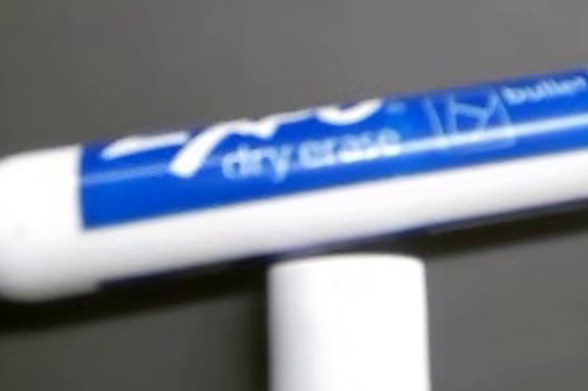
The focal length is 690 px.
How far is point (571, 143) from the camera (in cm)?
8.2
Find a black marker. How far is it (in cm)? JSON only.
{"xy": [344, 388], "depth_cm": 7.3}
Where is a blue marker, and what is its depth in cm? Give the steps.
Position in the image: (332, 169)
Opposite edges: (229, 121), (249, 256)
Size in the image = √((249 − 229)² + (256 − 121)²) = 136 px
Physical size ≈ 1.6 cm
Distance from the camera = focal length × physical size ÷ size in the image = 690 × 1.6 ÷ 136 = 8.1 cm
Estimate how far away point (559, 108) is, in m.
0.083
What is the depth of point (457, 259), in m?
0.097
